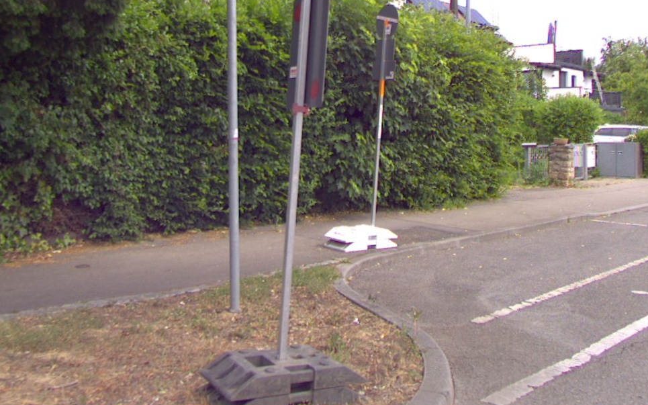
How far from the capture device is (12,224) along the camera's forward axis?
23.8 ft

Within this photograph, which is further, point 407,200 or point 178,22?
point 407,200

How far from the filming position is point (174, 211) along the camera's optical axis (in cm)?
862

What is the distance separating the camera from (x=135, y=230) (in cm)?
831

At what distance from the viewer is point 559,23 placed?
43.3 meters

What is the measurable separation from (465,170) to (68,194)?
813 cm

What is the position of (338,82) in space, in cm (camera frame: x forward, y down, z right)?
(1008, -177, 22)

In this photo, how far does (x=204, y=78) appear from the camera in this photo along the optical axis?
8.40 m

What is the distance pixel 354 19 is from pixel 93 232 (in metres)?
4.94

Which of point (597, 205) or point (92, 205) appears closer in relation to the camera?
point (92, 205)

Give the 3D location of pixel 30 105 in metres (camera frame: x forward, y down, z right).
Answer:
(6.89, -0.99, -3.15)

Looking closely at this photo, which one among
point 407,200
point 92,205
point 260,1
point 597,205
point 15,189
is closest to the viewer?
point 15,189

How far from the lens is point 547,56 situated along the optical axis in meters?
41.6

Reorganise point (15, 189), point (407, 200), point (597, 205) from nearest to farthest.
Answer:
1. point (15, 189)
2. point (407, 200)
3. point (597, 205)

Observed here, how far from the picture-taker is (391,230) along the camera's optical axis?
842cm

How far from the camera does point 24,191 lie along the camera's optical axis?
7.41 meters

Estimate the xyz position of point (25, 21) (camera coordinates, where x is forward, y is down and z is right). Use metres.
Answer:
(5.82, -1.59, -2.76)

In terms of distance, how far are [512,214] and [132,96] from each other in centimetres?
686

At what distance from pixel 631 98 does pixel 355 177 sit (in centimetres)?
4840

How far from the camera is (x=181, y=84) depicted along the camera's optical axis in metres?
8.30

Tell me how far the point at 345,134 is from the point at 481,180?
473 cm

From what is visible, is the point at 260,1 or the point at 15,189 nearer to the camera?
the point at 15,189

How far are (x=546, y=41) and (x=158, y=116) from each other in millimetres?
37880
